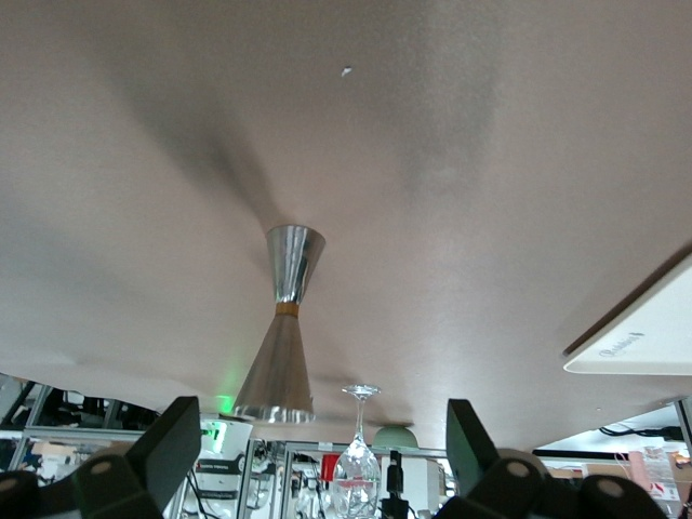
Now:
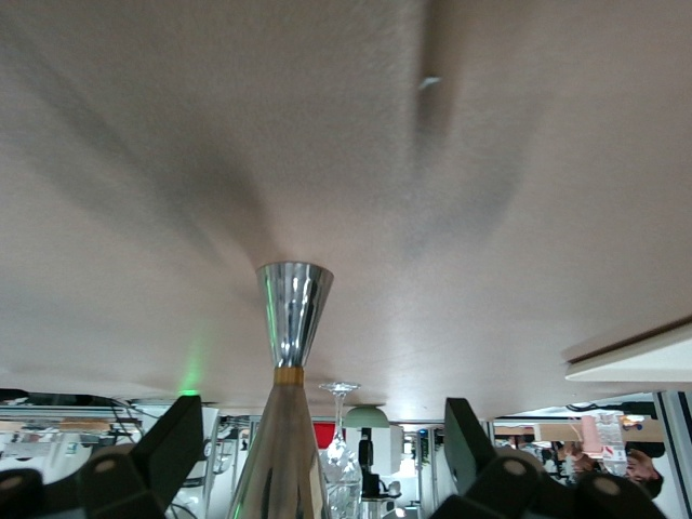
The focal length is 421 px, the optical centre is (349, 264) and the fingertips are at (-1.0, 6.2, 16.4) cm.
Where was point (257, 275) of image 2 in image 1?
[267, 239]
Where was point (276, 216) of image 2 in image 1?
[273, 172]
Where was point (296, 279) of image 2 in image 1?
[296, 238]
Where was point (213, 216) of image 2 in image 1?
[220, 171]
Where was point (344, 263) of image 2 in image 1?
[340, 226]
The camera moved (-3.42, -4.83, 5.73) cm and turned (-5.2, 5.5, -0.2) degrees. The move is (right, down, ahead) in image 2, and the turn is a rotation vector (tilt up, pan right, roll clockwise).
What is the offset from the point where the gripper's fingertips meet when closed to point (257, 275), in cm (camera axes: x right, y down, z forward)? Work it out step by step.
In image 1: (267, 239)
Lens distortion: small
Without the rotation = (267, 239) rotated by (5.2, -5.5, 0.2) degrees = (223, 199)
Disparity in y = 199 - 275 = -76 px
Pixels from centre = 199 - 264 = -65 px
Depth = (focal length × move down - pixels from centre × move ahead) / disparity = (421 × (-4.83) - (-65) × 5.73) / (-76) = (-2033.43 - (-372.45)) / (-76) = -1660.98 / (-76) = 21.9 cm
Right of the camera = (x - centre x) × depth / focal length = (257 - 349) × 21.9 / 421 = -4.8 cm
Down from the camera = (y - centre y) × depth / focal length = (275 - 264) × 21.9 / 421 = 0.6 cm
From the fingertips = (right, down, depth) - fingertips = (-4.8, 0.6, 21.9) - (-1.0, 6.2, 16.4) = (-3.8, -5.6, 5.5) cm
Between the fingers? no
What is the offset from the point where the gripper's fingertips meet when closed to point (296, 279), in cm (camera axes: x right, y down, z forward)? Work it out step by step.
In image 1: (296, 238)
Lens distortion: small
Without the rotation = (296, 238) rotated by (5.2, -5.5, 0.2) degrees = (254, 198)
Disparity in y = 198 - 279 = -81 px
Pixels from centre = 198 - 264 = -66 px
Depth = (focal length × move down - pixels from centre × move ahead) / disparity = (421 × (-4.83) - (-66) × 5.73) / (-81) = (-2033.43 - (-378.18)) / (-81) = -1655.25 / (-81) = 20.4 cm
Right of the camera = (x - centre x) × depth / focal length = (296 - 349) × 20.4 / 421 = -2.6 cm
Down from the camera = (y - centre y) × depth / focal length = (279 - 264) × 20.4 / 421 = 0.7 cm
From the fingertips = (right, down, depth) - fingertips = (-2.6, 0.7, 20.4) - (-1.0, 6.2, 16.4) = (-1.6, -5.5, 4.0) cm
Between the fingers? no
